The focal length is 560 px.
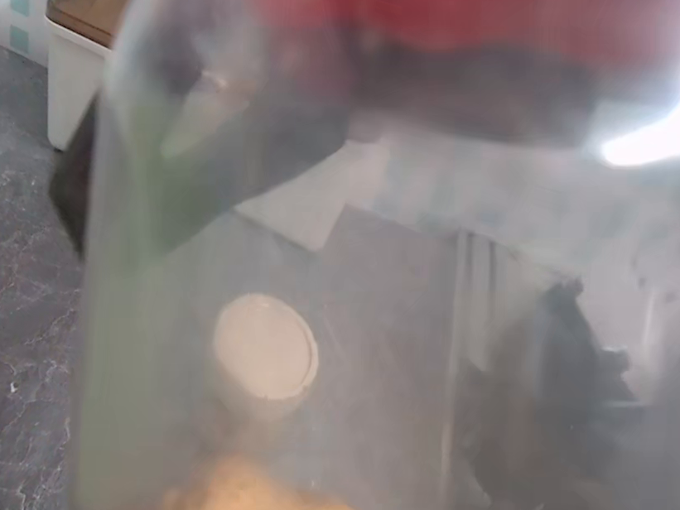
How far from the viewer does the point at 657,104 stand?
5.7cm

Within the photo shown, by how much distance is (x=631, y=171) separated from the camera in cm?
6.0

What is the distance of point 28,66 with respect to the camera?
2.107 ft

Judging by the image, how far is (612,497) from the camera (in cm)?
6.3

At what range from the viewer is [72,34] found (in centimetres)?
46.4

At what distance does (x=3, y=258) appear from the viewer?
16.78 inches

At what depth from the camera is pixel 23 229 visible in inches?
17.91

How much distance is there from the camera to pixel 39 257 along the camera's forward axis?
0.44 meters

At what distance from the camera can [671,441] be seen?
0.201ft
